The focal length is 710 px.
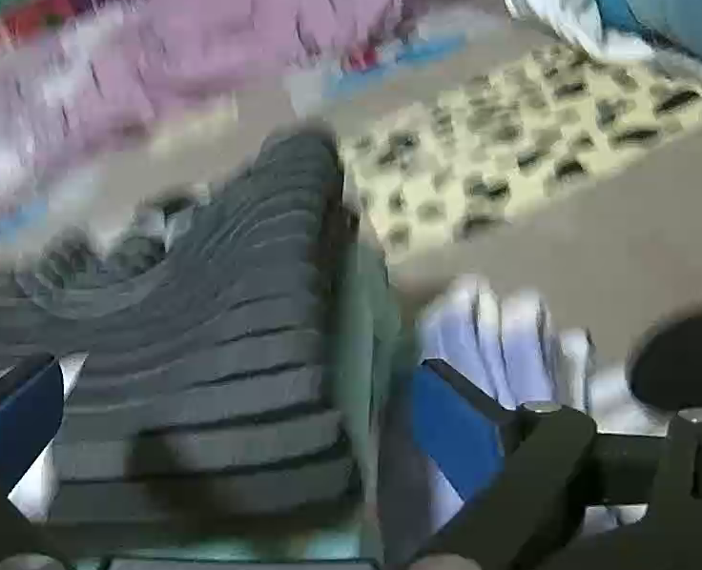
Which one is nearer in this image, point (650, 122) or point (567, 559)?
point (567, 559)

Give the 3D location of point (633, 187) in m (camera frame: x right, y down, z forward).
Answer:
(0.166, -0.052, 0.388)

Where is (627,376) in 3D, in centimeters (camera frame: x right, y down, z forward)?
(11.3, 3.9, 27.2)

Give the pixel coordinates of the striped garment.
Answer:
(208, 349)

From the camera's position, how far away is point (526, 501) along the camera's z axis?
7.2cm

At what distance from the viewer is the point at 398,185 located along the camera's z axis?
0.525 m

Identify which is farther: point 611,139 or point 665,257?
point 611,139

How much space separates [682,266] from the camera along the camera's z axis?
0.311 meters

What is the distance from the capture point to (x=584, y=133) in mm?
471

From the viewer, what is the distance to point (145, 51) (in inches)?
43.81

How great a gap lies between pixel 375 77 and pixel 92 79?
55.2 cm

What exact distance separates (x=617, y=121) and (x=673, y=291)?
0.664 ft

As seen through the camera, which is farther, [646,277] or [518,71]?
[518,71]

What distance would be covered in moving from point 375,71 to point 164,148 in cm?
31.2

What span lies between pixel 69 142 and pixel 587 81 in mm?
849

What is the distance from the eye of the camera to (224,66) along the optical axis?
1071 millimetres

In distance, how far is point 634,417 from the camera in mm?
254

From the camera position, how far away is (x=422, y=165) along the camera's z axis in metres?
0.542
